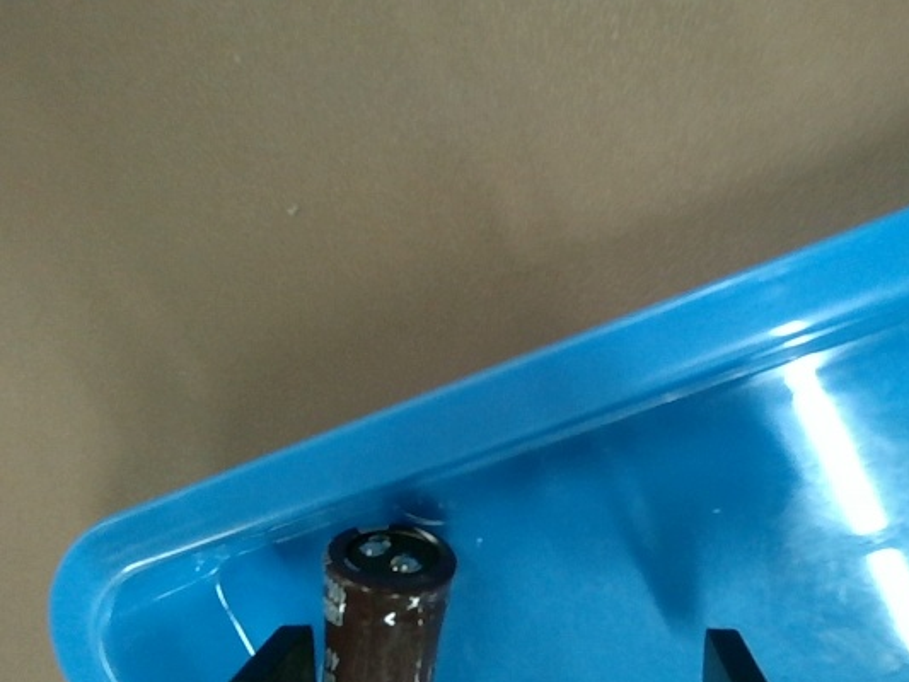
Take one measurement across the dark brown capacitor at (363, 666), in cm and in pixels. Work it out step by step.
Physical span ≈ 2.4 cm
Edges: (324, 663), (433, 672)
Span in pixels = √((433 - 324)² + (672 - 663)²) = 109 px
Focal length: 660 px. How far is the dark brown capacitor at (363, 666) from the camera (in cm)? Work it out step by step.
Depth = focal length · physical span / span in pixels = 660 · 2.4 / 109 = 14.5 cm
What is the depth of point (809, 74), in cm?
12.7
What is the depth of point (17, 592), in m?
0.190
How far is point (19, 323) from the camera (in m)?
0.166
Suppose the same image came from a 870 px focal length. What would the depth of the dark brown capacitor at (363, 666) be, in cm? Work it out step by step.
Depth = focal length · physical span / span in pixels = 870 · 2.4 / 109 = 19.2 cm
